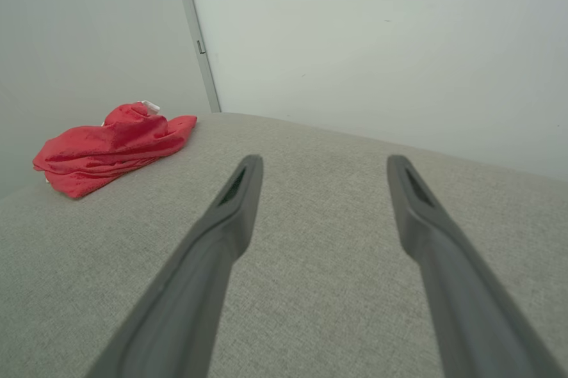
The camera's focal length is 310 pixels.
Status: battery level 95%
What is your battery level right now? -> My battery level is 95%.
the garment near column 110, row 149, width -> Approximately 0.073m
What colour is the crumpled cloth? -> Red.
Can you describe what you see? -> A crumpled piece of fabric lies on a textured surface in front of pale walls, with two gripper fingers reaching into view.
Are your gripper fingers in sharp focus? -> No, they're a bit blurry.
